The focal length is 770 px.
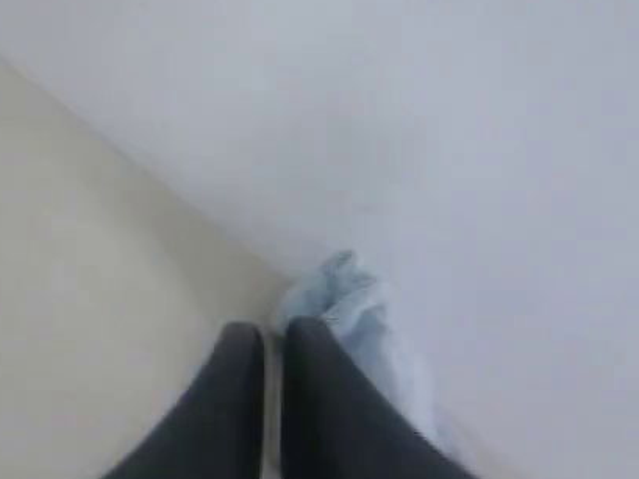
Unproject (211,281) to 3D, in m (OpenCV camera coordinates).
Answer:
(-0.095, 0.037, 0.671)

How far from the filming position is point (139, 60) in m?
0.635

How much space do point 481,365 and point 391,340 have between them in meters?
0.099

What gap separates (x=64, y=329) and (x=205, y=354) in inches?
5.25

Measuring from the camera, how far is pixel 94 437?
1.372 feet

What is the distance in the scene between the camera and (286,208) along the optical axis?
0.711 meters

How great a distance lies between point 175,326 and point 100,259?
0.074 metres

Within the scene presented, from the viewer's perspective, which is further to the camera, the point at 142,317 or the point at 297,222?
the point at 297,222

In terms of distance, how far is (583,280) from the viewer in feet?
2.444

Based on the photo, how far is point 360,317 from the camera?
737 millimetres

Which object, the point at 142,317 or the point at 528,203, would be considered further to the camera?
the point at 528,203

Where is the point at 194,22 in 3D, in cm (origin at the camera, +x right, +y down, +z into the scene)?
(-10.3, -17.9, 62.2)

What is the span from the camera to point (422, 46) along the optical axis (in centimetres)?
63.9

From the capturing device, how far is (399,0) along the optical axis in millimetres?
620

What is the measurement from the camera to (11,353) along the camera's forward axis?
16.26 inches

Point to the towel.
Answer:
(353,308)

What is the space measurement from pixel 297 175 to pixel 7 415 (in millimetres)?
372
